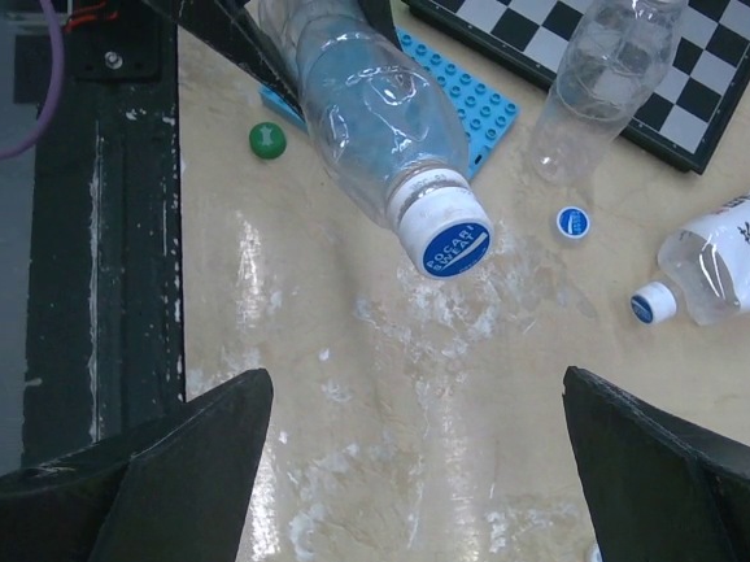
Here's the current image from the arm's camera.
(1) Suppose a tracker confused the two and placed the blue baseplate at the labelled bottle at pixel <741, 256>'s location. In the image, is its error toward the right or left?
Solution: right
(2) Slicing the image top to bottom at a point between the labelled bottle at pixel <741, 256> and the green cap at pixel <269, 142>, would the green cap at pixel <269, 142> be in the right or left half?
Solution: left
(3) If someone meant to list the green cap at pixel <269, 142> and the blue baseplate from right to left but mistakenly went left to right, which would they name first, the blue baseplate or the green cap at pixel <269, 142>?
Solution: the green cap
